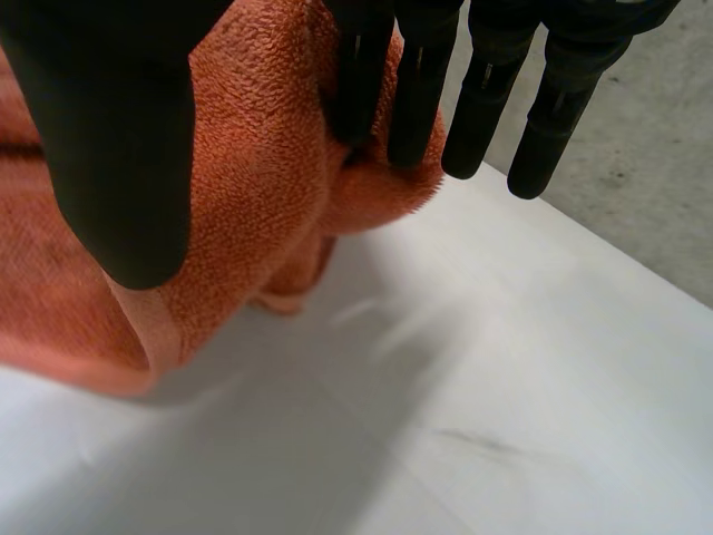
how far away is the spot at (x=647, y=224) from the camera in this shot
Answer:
553 mm
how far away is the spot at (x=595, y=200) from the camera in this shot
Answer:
580 mm
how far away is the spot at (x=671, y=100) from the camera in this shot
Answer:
512 mm
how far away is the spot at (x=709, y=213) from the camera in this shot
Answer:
517 mm
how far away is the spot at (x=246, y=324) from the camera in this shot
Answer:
303 mm
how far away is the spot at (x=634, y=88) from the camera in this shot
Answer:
528 mm
